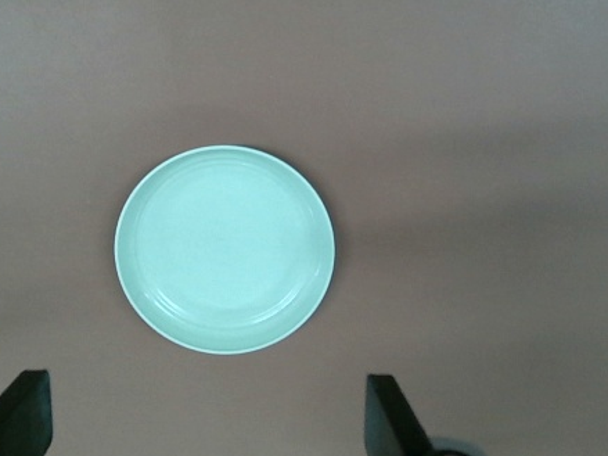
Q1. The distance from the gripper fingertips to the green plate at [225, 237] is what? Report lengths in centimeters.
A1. 34.0

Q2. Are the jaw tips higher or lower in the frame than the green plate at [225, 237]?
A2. lower

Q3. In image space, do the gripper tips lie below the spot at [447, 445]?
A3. no

